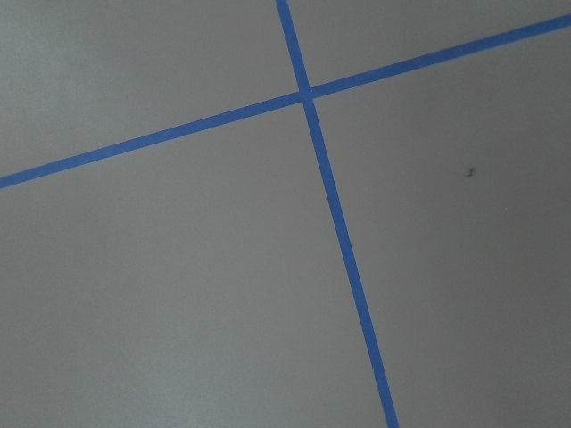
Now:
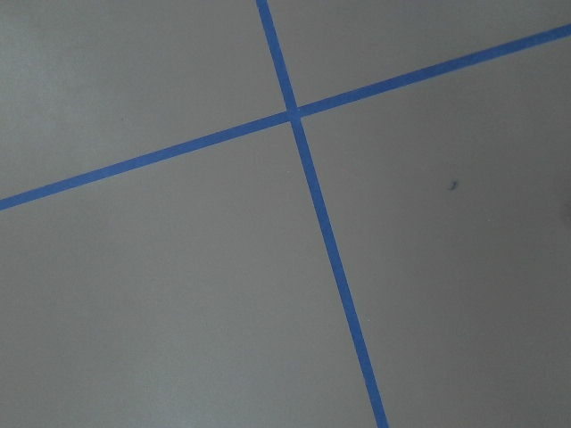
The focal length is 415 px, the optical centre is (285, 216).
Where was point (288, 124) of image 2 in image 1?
[300, 105]
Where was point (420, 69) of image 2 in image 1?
[439, 51]
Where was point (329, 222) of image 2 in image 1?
[341, 207]
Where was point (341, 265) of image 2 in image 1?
[352, 252]
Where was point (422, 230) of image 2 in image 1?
[436, 217]
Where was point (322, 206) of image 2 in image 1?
[334, 191]
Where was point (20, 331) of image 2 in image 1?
[18, 314]
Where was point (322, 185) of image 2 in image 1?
[334, 170]
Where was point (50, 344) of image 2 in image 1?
[49, 329]
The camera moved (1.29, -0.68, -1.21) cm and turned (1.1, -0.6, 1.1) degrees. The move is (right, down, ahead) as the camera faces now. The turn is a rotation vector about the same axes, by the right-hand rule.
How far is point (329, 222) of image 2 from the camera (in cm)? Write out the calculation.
In image 1: (341, 207)
Lens distortion: small
With the camera's turn undone = (341, 207) rotated by (-1.1, 0.6, -1.1) degrees = (345, 214)
Parallax in x = 345 − 329 = 16 px
Pixels from centre = 345 − 285 = 60 px
Depth = (focal length × move right − pixels from centre × move ahead) ÷ parallax = (415 × 1.29 − 60 × (-1.21)) ÷ 16 = (535.35 − (-72.6)) ÷ 16 = 607.95 ÷ 16 = 38.0 cm
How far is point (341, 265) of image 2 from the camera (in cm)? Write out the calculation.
In image 1: (352, 252)
Lens distortion: small
With the camera's turn undone = (352, 252) rotated by (-1.1, 0.6, -1.1) degrees = (357, 259)
Parallax in x = 357 − 341 = 16 px
Pixels from centre = 357 − 285 = 72 px
Depth = (focal length × move right − pixels from centre × move ahead) ÷ parallax = (415 × 1.29 − 72 × (-1.21)) ÷ 16 = (535.35 − (-87.12)) ÷ 16 = 622.47 ÷ 16 = 38.9 cm
